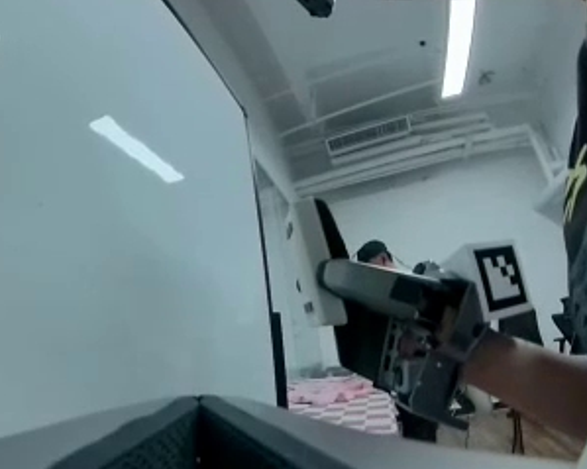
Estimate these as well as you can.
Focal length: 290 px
The spot at (269, 312) appears at a camera distance of 63.1 cm.
The distance between the lens and the spot at (195, 375) is 30.3 cm.
The z-distance from the camera to the spot at (356, 87) is 372.0 cm.
Relative to the camera, the spot at (148, 89) sits at a depth of 34.7 cm.
From the spot at (405, 187) to the spot at (81, 371) it is 476.9 cm.
Seen from the camera, the spot at (81, 371) lies at a depth of 16.1 cm.
Comparing the spot at (183, 65) and the spot at (405, 187), the more distant object is the spot at (405, 187).
